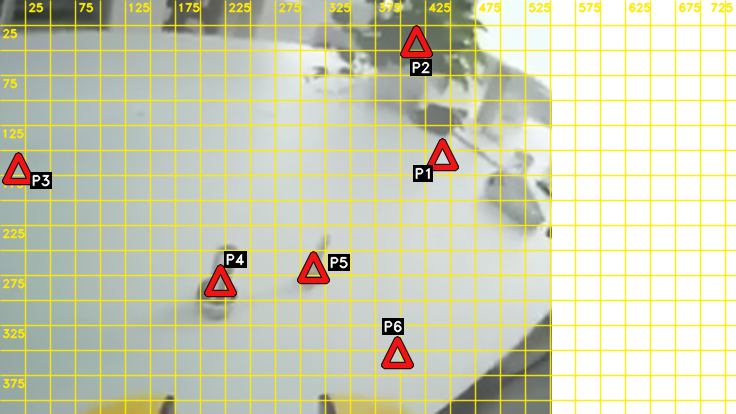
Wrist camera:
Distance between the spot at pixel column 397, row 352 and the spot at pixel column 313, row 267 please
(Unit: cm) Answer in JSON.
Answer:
{"estimate_cm": 12.0}
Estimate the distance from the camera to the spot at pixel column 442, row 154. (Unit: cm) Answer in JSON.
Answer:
{"estimate_cm": 86.8}
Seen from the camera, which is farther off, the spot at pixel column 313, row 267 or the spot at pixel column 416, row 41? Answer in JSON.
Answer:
{"estimate": "spot at pixel column 416, row 41"}
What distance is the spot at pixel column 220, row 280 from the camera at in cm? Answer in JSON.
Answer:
{"estimate_cm": 33.2}
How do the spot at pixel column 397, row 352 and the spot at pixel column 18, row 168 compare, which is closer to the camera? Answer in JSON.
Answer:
{"estimate": "spot at pixel column 397, row 352"}
